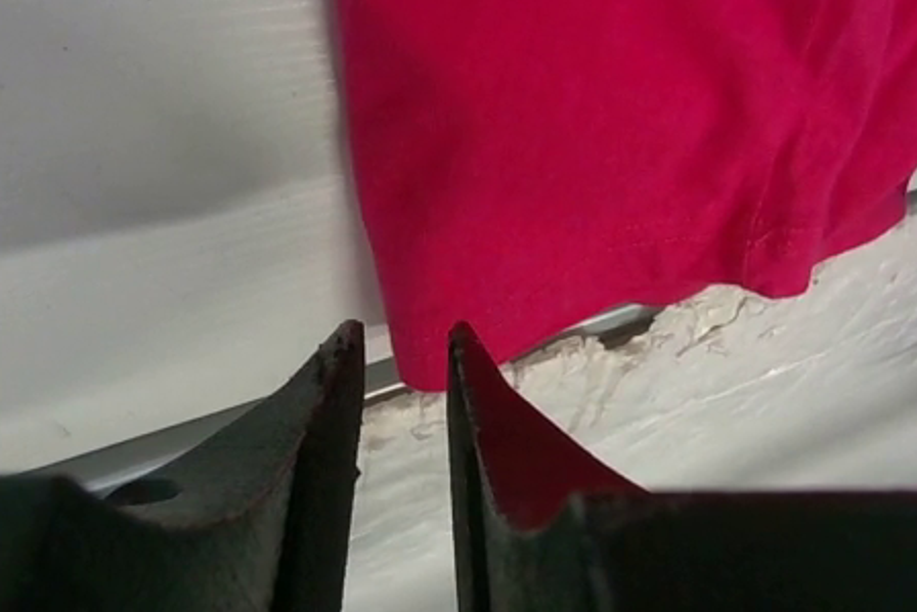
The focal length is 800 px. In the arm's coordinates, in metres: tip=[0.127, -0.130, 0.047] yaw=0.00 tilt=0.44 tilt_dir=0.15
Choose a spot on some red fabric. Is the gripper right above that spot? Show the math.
Red fabric: pixel (676, 1)
Where the gripper would land: (316, 224)
Gap right in the picture: about 0.072 m
Gap up in the picture: about 0.047 m
Picture right, in the arm's axes = (cos(yaw), sin(yaw)) = (cos(0.00), sin(0.00)) = (1.000, 0.000)
Picture up, in the arm's axes = (-sin(yaw), cos(yaw)) = (0.000, 1.000)
Move = gap right * picture right + gap up * picture up = 0.072 * (1.000, 0.000) + 0.047 * (0.000, 1.000) = (0.072, 0.047) m
New position = tip + move = (0.127, -0.130) + (0.072, 0.047) = (0.199, -0.083) m
Length of the move = sqrt(0.072^2 + 0.047^2) = 0.086 m
Lined up (within 0.02 m)? 0.086 >= 0.02, so no
